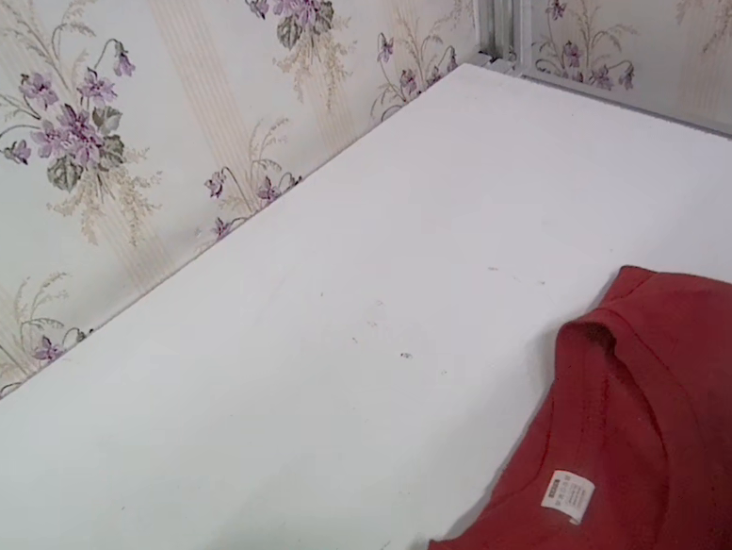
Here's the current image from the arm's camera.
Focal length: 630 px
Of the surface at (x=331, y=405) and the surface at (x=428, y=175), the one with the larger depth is the surface at (x=428, y=175).
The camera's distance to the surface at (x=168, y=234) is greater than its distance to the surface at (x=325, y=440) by 17.1 cm.
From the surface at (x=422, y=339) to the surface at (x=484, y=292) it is 5.5 cm.
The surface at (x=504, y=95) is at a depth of 60.7 cm.
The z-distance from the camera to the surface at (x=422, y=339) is 41.8 cm.
